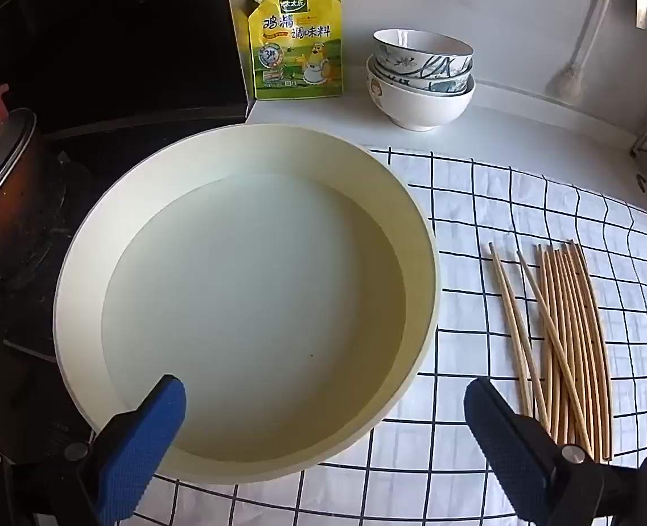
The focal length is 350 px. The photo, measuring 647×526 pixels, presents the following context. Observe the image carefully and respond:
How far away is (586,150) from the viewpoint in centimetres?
42.2

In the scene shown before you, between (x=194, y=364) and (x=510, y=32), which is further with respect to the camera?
(x=510, y=32)

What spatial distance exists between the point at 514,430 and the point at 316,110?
45.3cm

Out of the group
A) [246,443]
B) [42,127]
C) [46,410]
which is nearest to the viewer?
[246,443]

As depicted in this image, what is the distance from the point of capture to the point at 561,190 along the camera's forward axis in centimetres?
33.3

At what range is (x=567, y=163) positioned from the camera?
402 mm

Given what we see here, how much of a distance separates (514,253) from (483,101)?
27.7 centimetres

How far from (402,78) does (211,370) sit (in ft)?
1.116

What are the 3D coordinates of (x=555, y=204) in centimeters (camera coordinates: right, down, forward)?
(27.0, -7.2, 33.8)

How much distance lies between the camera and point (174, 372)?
0.237 metres

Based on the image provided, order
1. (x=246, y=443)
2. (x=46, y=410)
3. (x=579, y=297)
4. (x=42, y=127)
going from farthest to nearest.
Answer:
1. (x=42, y=127)
2. (x=579, y=297)
3. (x=46, y=410)
4. (x=246, y=443)

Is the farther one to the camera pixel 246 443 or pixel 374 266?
pixel 374 266

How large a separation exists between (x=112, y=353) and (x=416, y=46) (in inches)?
18.42

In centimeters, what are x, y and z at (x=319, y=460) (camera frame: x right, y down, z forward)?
(-0.2, 10.1, 15.8)

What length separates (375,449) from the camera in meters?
0.229

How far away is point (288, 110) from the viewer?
0.446 m

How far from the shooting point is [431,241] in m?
0.227

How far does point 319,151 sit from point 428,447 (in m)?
0.263

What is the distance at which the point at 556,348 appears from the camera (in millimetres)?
254

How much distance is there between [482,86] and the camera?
1.420 feet

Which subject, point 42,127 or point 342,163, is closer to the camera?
point 342,163

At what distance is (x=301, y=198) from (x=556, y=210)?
29.3 cm

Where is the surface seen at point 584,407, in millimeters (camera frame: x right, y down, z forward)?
(234, 126, 226)
